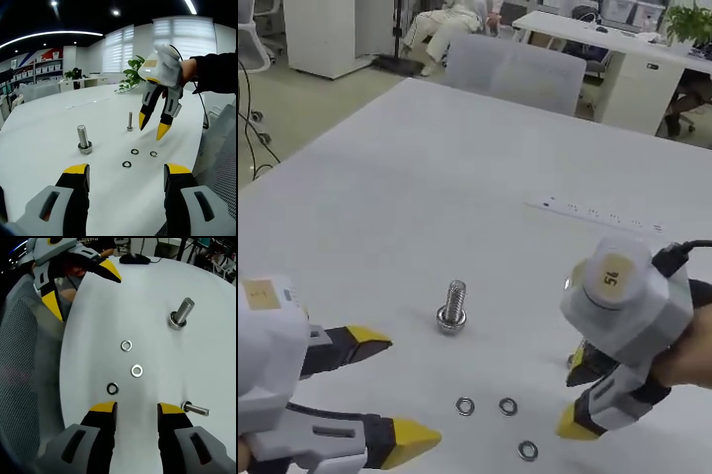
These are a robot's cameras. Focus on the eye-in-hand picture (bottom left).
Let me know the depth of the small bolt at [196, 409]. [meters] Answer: 0.099 meters
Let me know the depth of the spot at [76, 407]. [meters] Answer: 0.155 meters
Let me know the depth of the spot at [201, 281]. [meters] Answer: 0.214 meters
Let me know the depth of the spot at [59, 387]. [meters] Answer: 0.179 meters
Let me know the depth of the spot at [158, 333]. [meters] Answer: 0.172 meters
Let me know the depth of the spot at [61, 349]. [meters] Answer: 0.192 meters
